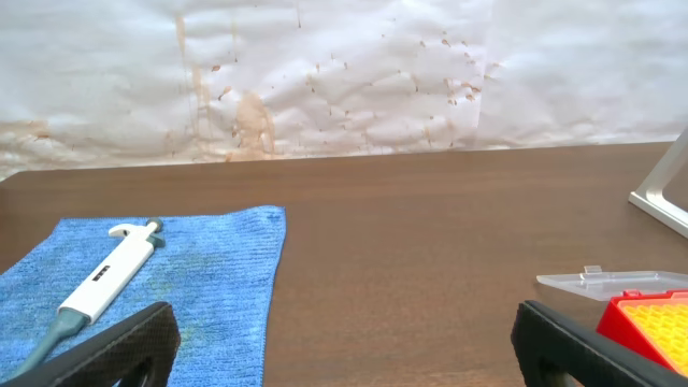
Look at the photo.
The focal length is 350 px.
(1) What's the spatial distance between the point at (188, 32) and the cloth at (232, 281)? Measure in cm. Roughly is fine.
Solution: Just about 39 cm.
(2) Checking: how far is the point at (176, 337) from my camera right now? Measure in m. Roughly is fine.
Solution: 0.10 m from the camera.
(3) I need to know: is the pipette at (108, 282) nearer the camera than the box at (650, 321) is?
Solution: No
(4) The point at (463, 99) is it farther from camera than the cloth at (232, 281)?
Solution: Yes
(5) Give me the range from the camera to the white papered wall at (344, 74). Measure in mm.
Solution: Looks like 554 mm.
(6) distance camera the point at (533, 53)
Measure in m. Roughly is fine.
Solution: The depth is 0.55 m.
